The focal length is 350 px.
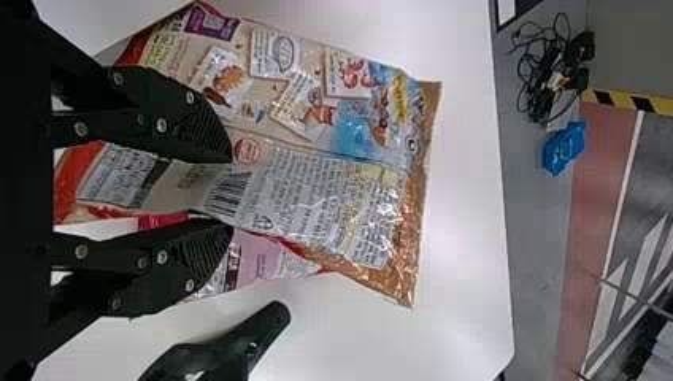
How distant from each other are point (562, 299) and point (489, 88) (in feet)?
13.077

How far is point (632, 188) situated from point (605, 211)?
0.464 m

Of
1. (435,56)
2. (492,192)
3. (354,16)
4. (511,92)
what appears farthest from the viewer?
(511,92)

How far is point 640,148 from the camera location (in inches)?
118.61

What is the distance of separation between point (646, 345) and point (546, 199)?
8.053 meters

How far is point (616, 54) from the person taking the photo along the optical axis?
177.3cm

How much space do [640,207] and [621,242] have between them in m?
0.453

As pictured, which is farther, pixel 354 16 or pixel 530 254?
pixel 530 254

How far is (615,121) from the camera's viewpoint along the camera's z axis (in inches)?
97.50

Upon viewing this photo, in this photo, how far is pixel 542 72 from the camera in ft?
5.607

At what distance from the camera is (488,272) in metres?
0.701

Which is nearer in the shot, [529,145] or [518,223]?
[529,145]

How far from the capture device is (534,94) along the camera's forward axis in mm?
1752

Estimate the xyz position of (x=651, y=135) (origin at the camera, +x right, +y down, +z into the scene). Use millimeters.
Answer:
(2751, -474, 3038)

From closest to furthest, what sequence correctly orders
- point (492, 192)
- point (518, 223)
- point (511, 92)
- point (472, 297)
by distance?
1. point (492, 192)
2. point (472, 297)
3. point (511, 92)
4. point (518, 223)

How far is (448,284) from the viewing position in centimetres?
64.6

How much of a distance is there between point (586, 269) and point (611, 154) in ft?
5.007

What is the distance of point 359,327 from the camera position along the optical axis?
556 millimetres

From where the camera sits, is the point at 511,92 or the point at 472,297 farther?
the point at 511,92

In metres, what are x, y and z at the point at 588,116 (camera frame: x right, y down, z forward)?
(1.601, -0.471, 2.223)

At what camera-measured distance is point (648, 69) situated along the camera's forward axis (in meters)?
1.701

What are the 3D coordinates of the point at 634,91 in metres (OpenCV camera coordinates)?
(1.540, -0.516, 1.801)

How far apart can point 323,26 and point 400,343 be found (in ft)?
1.839
